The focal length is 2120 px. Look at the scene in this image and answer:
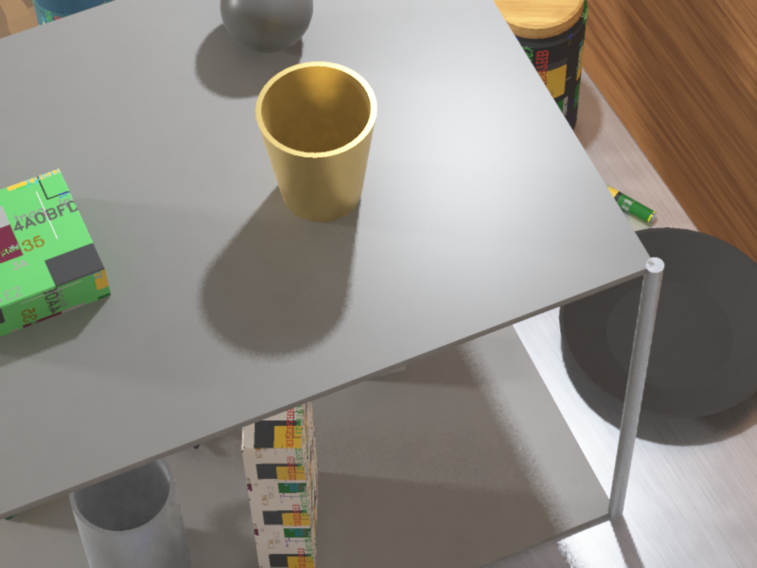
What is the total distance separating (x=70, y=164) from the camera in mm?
1262

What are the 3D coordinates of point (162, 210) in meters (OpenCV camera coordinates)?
(-0.127, -0.043, 1.242)

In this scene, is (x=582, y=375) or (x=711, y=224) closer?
(x=582, y=375)

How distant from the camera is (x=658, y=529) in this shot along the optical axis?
4.808ft

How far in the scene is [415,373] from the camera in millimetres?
1532

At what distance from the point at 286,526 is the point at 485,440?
190 millimetres

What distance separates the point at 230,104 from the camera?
4.214 ft

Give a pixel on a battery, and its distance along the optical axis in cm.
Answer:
(633, 206), 160.4 cm

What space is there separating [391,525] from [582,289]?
0.32 meters

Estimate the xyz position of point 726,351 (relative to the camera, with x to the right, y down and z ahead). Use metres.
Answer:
(0.252, 0.049, 1.539)

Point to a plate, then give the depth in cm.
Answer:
(686,332), 154.8 cm

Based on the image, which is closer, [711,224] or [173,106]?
[173,106]

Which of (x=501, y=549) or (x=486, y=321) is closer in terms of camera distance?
(x=486, y=321)

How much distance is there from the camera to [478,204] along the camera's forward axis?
48.82 inches

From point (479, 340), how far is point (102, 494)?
306 mm

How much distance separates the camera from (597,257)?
1.22 metres

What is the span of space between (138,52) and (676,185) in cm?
78.1

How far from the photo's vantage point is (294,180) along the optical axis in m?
1.20

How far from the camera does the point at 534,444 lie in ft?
4.91
